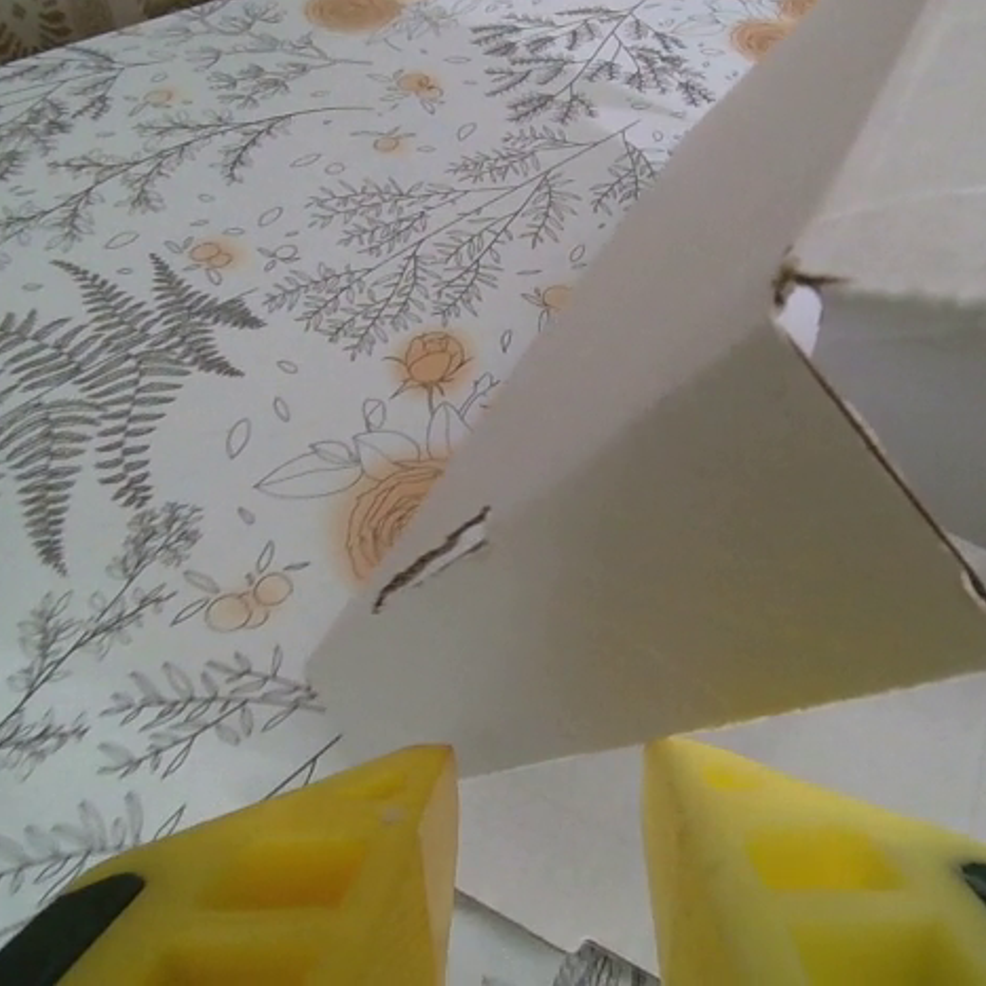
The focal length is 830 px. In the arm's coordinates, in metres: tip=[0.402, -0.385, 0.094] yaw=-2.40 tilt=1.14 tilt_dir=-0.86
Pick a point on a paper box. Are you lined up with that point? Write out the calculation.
Paper box: at (699, 545)
Spot straight below the gripper: (532, 918)
Gap right in the picture ≈ 0.010 m
Gap up in the picture ≈ 0.007 m
Picture right, in the arm's axes = (cos(yaw), sin(yaw)) = (cos(-2.40), sin(-2.40)) = (-0.737, -0.675)
Picture up, in the arm's axes = (-sin(yaw), cos(yaw)) = (0.675, -0.737)
Move = gap right · picture right + gap up · picture up = 0.010 · (-0.737, -0.675) + 0.007 · (0.675, -0.737) = (-0.003, -0.012) m
New position = tip + move = (0.402, -0.385) + (-0.003, -0.012) = (0.399, -0.397) m
Distance to move = √((-0.003)² + (-0.012)²) = 0.012 m
Lined up (within 0.02 m)? 0.012 < 0.02, so yes
